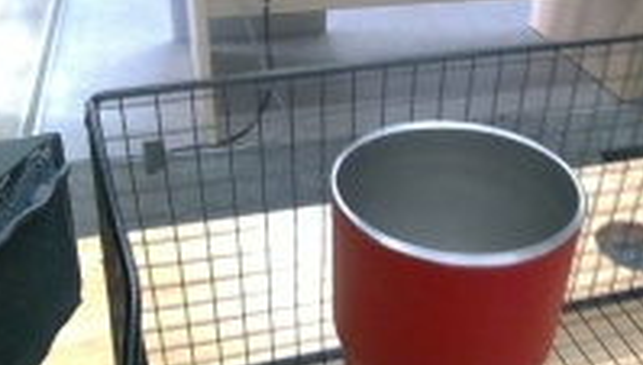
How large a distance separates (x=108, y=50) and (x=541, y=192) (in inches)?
80.26

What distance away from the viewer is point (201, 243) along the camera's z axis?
0.430m

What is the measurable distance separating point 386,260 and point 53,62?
80.27 inches

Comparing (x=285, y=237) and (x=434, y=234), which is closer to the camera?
(x=434, y=234)

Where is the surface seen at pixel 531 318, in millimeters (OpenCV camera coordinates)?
(67, 43, 222)

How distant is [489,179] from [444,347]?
0.255 feet

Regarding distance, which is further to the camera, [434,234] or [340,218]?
[434,234]

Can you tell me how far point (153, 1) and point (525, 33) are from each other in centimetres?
128.7

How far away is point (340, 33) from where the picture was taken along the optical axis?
7.550 feet

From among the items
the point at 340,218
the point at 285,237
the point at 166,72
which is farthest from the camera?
the point at 166,72

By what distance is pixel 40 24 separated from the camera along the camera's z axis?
7.505ft

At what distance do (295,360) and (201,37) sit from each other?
133.2cm

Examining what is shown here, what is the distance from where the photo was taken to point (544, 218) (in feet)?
0.848

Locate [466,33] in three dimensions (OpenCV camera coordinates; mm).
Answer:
(488, -499, 2312)

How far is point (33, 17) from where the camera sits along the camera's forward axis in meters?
2.320

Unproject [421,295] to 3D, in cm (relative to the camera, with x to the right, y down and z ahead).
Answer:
(3.1, 3.4, 21.4)

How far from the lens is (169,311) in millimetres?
381

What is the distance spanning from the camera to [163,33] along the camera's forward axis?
2.212 meters

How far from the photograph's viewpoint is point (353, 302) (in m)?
0.237

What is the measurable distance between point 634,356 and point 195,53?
1408 millimetres

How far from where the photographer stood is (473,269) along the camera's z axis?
0.204 metres

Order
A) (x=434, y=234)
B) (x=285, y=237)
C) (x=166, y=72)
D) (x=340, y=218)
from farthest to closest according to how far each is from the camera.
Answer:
1. (x=166, y=72)
2. (x=285, y=237)
3. (x=434, y=234)
4. (x=340, y=218)
